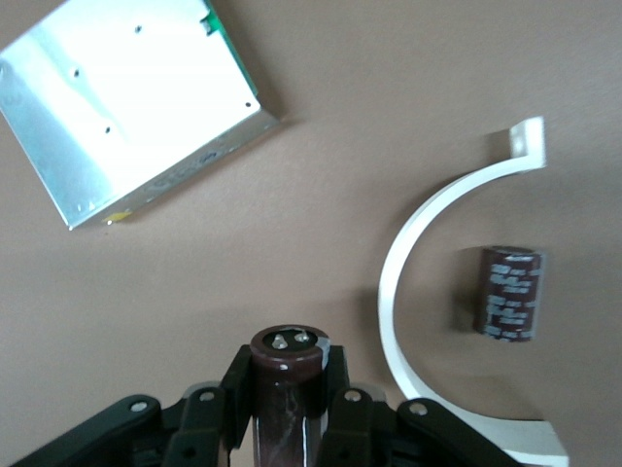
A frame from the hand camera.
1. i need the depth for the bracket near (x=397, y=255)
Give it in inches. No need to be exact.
Approx. 8 in
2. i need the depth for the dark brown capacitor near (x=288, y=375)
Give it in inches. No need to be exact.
Approx. 5 in
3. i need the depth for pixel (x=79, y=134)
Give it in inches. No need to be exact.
Approx. 8 in
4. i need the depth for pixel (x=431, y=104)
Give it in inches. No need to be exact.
Approx. 8 in
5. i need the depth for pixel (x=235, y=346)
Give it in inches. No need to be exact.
Approx. 10 in
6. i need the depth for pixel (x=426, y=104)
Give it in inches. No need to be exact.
Approx. 8 in
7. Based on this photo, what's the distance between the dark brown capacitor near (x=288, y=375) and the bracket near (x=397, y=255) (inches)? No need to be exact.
Approx. 4 in
